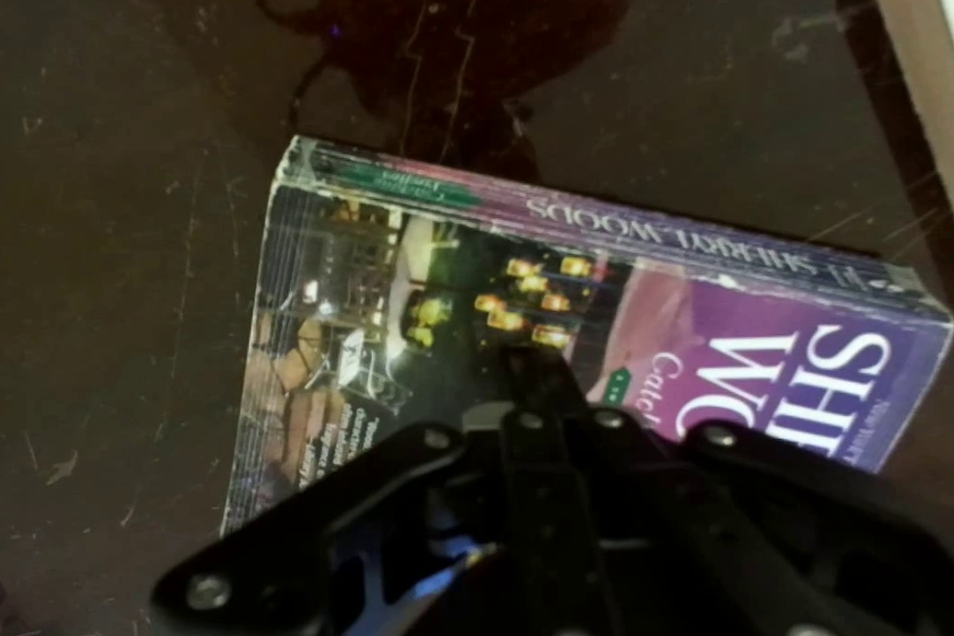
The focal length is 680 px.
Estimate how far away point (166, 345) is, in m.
0.196
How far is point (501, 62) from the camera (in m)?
0.166
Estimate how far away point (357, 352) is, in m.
0.167
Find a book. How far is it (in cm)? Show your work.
Position in the image: (432, 264)
Opposite edges: (251, 332), (905, 423)
Span in the image = √((905 − 251)² + (423 − 332)²) = 660 px
True span ≈ 16.6 cm
Depth = focal length × true span ÷ span in the image = 680 × 16.6 ÷ 660 = 17.1 cm
